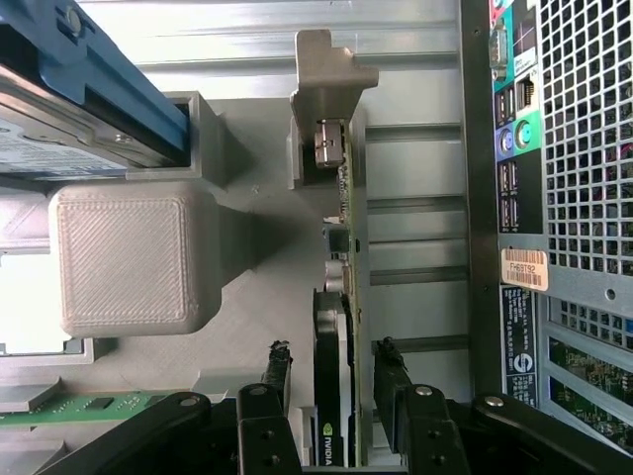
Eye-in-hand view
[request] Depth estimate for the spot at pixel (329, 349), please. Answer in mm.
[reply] 138 mm.
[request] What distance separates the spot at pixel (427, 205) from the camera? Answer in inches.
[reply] 8.6 in.
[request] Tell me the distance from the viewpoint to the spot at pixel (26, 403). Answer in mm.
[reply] 184 mm.
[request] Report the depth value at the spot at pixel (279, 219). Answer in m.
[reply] 0.211 m.
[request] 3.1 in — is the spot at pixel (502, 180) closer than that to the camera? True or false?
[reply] False.
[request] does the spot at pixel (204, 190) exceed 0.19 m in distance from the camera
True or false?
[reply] False.
